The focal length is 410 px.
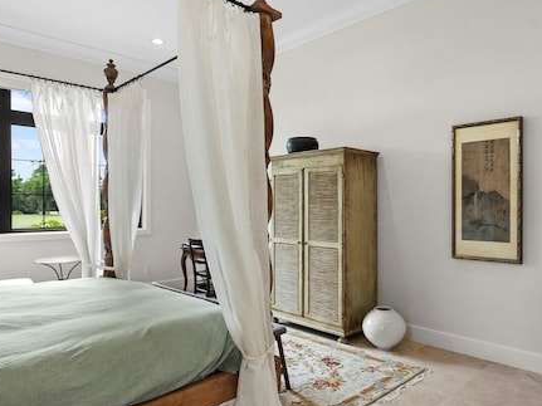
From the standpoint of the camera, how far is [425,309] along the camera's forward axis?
3637 millimetres

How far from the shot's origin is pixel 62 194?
3596 millimetres

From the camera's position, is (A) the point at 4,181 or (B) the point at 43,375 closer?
(B) the point at 43,375

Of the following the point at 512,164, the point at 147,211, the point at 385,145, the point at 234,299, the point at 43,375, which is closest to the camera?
the point at 43,375

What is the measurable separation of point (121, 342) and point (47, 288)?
4.37 feet

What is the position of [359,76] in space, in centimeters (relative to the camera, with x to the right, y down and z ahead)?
(89, -128, 411)

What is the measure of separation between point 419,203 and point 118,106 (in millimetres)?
2664

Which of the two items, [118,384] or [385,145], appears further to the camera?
[385,145]

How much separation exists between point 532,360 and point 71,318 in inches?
123

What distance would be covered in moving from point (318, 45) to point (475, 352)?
3381 millimetres

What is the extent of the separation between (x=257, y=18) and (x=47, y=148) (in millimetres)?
2448

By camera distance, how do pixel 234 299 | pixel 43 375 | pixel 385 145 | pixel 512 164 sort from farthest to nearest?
pixel 385 145, pixel 512 164, pixel 234 299, pixel 43 375

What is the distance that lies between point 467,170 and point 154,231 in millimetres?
3974

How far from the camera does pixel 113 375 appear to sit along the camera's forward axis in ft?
5.57

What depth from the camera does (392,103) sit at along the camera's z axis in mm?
3846

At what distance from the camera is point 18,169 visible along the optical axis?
4.69m

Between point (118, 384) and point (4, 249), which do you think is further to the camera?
point (4, 249)

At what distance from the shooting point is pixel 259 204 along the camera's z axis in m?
2.00

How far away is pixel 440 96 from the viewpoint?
3512 mm

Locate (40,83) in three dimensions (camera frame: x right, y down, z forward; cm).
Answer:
(-202, -105, 367)

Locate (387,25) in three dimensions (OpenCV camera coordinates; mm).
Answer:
(1116, -1688, 3862)

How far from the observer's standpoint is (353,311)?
3.74 metres

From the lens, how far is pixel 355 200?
375 centimetres
